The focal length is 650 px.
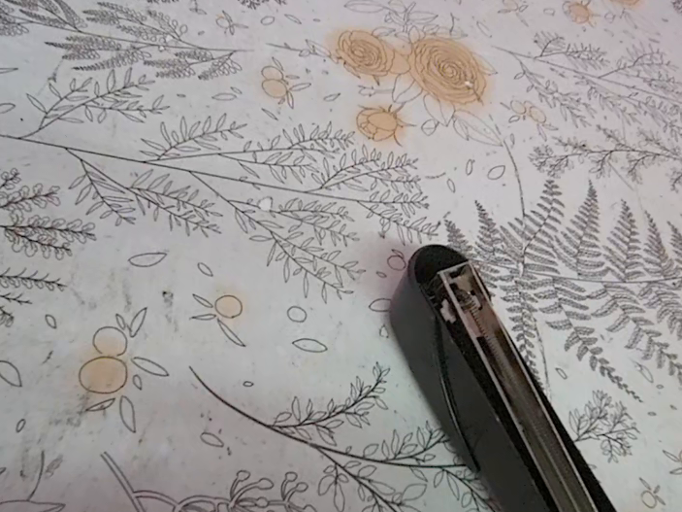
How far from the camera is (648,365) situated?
0.253m

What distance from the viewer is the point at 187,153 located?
0.243m

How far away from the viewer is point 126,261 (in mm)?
214

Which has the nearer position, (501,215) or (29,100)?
(29,100)

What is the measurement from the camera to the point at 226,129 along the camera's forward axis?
0.832 feet

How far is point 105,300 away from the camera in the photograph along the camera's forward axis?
205 millimetres

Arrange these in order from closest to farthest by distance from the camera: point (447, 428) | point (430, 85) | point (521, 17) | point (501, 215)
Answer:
point (447, 428), point (501, 215), point (430, 85), point (521, 17)

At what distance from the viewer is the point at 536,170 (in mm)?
294

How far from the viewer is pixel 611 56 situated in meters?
0.362

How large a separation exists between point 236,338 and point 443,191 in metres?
0.109

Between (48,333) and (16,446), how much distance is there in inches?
1.23

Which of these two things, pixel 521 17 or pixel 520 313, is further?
pixel 521 17

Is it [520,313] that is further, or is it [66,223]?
[520,313]

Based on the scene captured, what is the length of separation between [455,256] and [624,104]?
18.3 centimetres

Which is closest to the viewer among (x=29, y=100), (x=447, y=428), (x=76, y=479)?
(x=76, y=479)

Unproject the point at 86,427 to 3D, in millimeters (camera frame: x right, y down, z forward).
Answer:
(-70, 45, 184)

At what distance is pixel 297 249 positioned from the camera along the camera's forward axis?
0.235 meters

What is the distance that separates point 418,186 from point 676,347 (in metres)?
0.125

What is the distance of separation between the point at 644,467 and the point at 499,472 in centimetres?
7.0

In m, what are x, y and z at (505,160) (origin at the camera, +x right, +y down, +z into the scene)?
(0.075, -0.039, 0.291)

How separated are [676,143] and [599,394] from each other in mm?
166

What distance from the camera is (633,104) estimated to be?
0.344 meters

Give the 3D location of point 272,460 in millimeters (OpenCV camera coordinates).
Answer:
(-20, 57, 194)
